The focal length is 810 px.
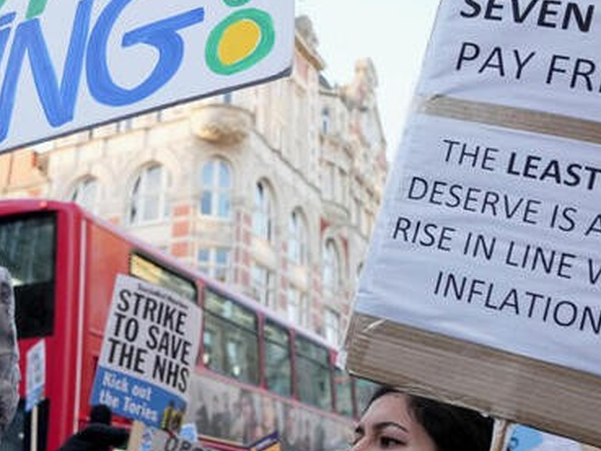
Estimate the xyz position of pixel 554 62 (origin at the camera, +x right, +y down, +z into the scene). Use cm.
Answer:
(64, -41, 214)

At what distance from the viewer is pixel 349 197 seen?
4402 cm

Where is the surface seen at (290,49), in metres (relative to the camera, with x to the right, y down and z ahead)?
(-0.03, -0.42, 1.95)

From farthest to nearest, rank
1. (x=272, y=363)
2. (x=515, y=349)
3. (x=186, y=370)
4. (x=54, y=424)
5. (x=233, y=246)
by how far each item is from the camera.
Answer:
1. (x=233, y=246)
2. (x=272, y=363)
3. (x=54, y=424)
4. (x=186, y=370)
5. (x=515, y=349)

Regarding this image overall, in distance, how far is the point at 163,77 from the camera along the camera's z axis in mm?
2052

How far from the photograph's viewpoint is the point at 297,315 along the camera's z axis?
36.2 m

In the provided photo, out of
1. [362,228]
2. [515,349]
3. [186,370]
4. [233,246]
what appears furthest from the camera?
[362,228]

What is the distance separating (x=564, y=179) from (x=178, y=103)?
94cm

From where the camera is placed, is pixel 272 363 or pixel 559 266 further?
pixel 272 363

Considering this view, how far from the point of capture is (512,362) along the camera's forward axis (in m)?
1.82

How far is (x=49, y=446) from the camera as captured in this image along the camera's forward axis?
825 cm

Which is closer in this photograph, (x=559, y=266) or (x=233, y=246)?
(x=559, y=266)

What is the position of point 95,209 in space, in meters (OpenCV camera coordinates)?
(-8.40, -0.67, 32.59)

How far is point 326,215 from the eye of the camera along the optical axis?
39792 mm

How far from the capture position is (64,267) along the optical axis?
9319 millimetres

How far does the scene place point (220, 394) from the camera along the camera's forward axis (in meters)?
10.9

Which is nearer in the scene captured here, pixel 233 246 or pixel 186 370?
pixel 186 370

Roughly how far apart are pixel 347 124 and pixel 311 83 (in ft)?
17.2

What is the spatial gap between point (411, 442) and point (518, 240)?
1.76 feet

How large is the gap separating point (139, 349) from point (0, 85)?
2.59 metres

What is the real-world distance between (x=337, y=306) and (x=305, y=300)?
3903 mm

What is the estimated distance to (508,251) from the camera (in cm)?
195

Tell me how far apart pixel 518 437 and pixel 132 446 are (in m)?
6.00
